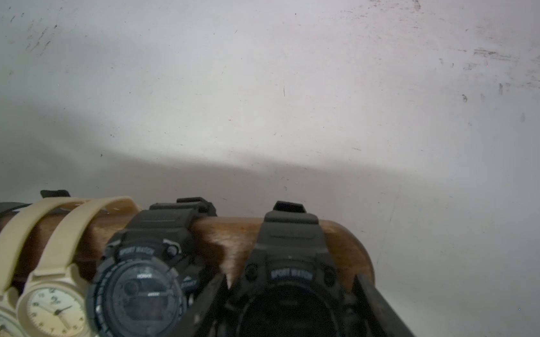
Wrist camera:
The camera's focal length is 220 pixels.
Point (277, 136) or the likely light watch at (55, 313): which one is farther away from the camera?
Options: point (277, 136) | the likely light watch at (55, 313)
Answer:
point (277, 136)
Point (82, 35) vs point (146, 247), which is nearer the lens?
Options: point (146, 247) | point (82, 35)
Answer:
point (146, 247)
How far would I have to move to get from the likely light watch at (55, 313) to point (82, 35) in a straight line?
Options: 13in | 4in | 7in | 2in
Answer:
13in
What's the difference between how far point (364, 85) is and how far point (182, 276) is from the camera?
Options: 5in | 3in
Answer:
5in
